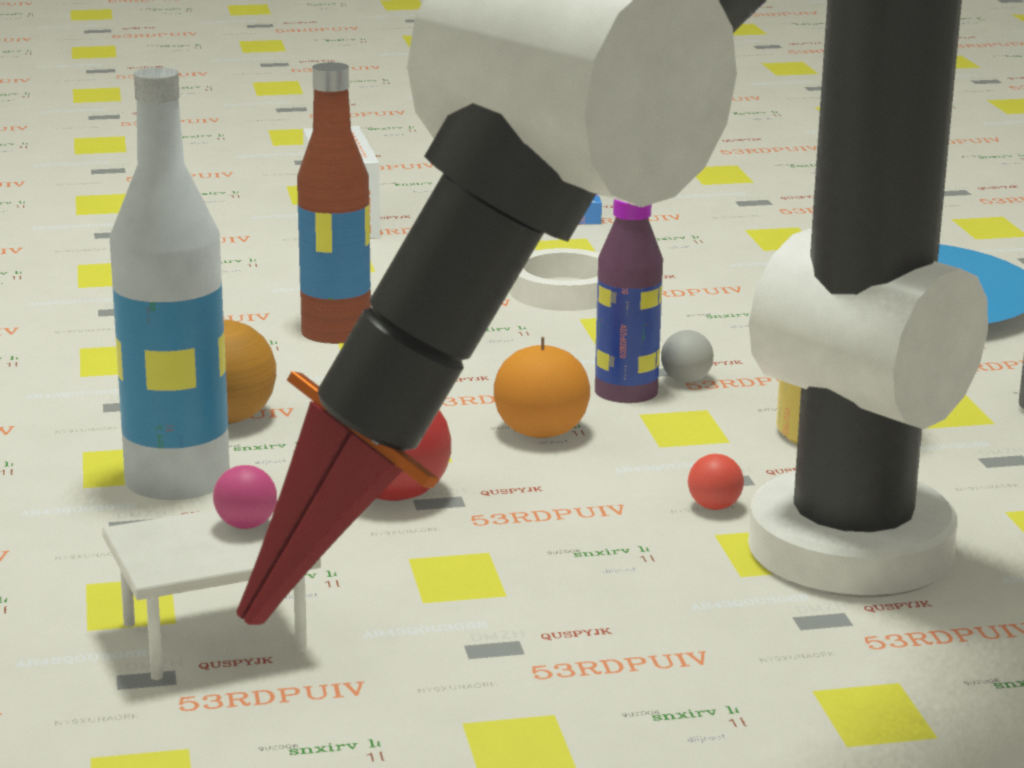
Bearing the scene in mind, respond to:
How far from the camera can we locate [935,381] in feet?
4.54

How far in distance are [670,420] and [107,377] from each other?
1.499 feet

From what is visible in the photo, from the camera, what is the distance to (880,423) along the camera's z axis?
139.6 centimetres

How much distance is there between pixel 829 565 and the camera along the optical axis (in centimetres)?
140.9

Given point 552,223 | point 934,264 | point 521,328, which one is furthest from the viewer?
point 521,328

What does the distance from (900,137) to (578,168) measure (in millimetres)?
407

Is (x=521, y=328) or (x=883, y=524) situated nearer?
(x=883, y=524)

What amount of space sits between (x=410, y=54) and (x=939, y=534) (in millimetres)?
579

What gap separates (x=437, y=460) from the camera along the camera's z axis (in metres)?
1.52

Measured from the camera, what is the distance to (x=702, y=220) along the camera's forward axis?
214.6cm

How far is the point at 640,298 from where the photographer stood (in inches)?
66.18

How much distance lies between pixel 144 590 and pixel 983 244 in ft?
3.55

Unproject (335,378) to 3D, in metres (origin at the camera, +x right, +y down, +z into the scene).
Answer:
(-0.085, -0.003, 1.038)

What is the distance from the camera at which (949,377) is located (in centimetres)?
139.4

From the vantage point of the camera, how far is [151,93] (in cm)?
145.2

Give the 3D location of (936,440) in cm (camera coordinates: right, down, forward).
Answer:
(32.4, 4.3, 165.3)

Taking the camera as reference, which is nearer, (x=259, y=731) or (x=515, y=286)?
(x=259, y=731)
